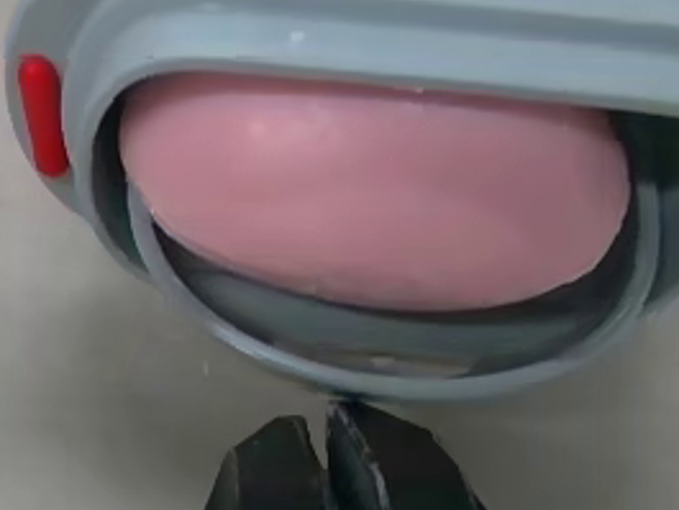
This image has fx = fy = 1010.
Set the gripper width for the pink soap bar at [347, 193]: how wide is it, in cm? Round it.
2 cm

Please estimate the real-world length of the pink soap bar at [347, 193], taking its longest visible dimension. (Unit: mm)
It's about 43 mm long.

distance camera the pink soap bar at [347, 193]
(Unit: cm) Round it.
It's about 8 cm away.

